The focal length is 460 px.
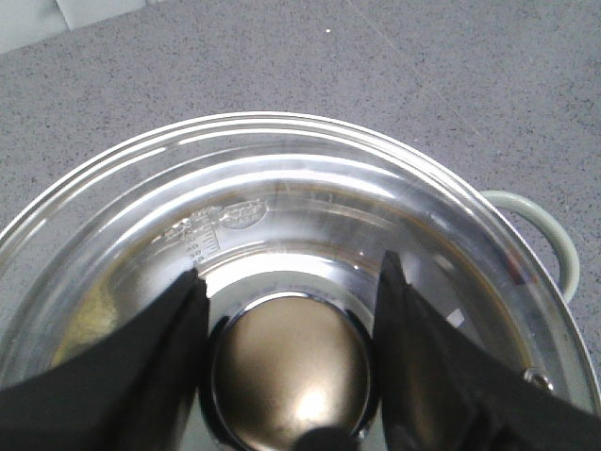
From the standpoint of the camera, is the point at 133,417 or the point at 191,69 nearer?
the point at 133,417

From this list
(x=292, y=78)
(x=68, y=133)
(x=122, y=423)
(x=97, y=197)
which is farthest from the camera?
(x=292, y=78)

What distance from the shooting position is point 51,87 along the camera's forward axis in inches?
17.22

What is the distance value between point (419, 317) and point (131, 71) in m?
0.435

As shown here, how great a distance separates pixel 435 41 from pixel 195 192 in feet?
1.324

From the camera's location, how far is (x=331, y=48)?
0.469 metres

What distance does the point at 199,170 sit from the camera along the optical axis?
6.37 inches

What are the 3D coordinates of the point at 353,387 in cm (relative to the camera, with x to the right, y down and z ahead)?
(1.2, 3.6, 10.7)

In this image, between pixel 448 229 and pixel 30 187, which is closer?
pixel 448 229

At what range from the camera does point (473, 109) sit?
1.416 feet

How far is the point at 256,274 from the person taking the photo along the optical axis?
0.165m

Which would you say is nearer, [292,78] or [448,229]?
[448,229]

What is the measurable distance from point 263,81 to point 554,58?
11.62 inches

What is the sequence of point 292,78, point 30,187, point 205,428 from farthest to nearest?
1. point 292,78
2. point 30,187
3. point 205,428

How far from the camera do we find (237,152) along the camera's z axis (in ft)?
0.539

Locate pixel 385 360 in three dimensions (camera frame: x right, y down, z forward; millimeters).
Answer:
(20, 32, 111)

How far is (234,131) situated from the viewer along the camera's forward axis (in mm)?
166

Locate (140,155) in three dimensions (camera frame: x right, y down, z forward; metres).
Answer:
(-0.056, -0.024, 0.161)

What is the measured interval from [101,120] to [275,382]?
1.254 ft

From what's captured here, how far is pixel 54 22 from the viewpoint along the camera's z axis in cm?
46.1

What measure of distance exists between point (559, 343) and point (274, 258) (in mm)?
100

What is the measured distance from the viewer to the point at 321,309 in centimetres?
11.4

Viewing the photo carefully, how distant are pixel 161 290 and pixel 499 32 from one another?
0.470 meters
